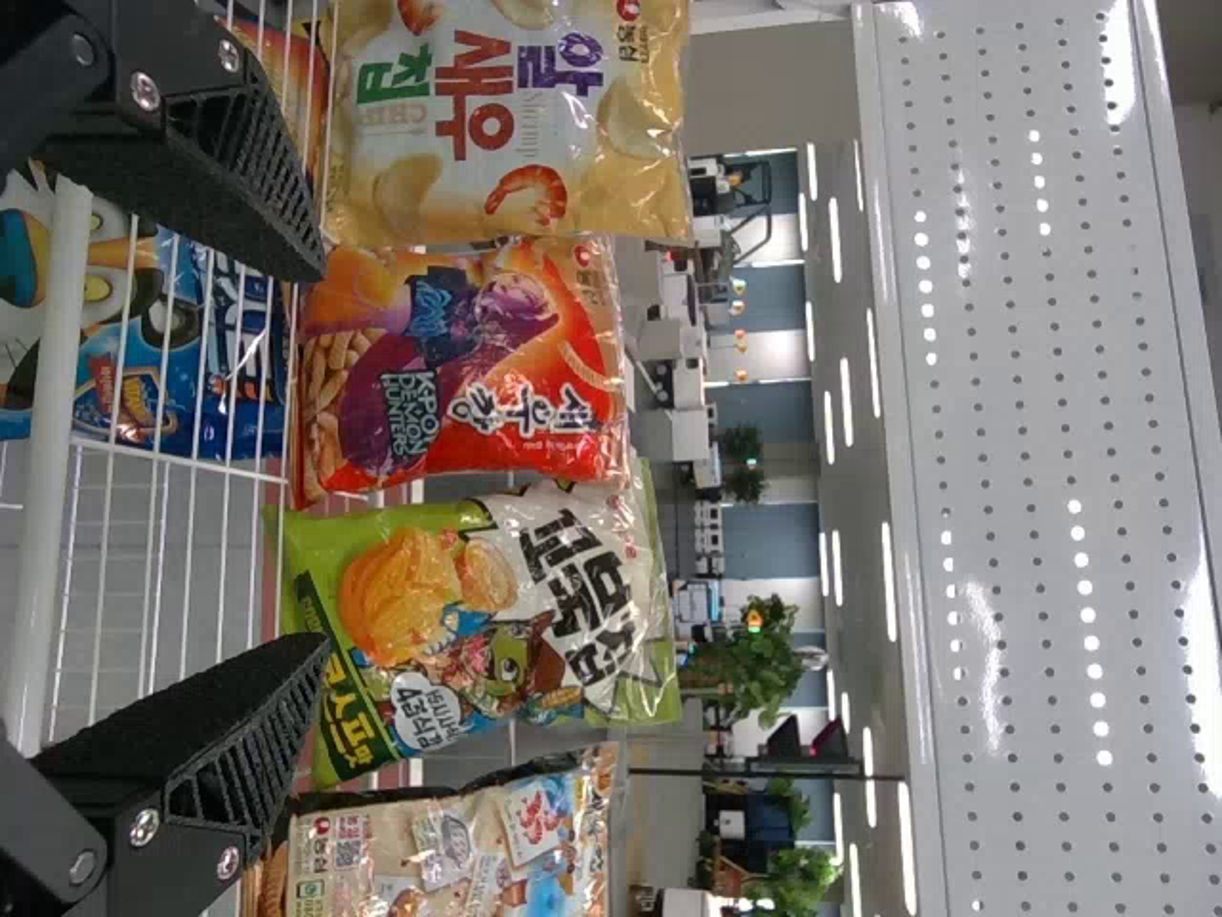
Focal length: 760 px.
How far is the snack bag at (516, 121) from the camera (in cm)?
47.9
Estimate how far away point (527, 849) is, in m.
0.42
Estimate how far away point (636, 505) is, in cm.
50.1
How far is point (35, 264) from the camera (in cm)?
42.9
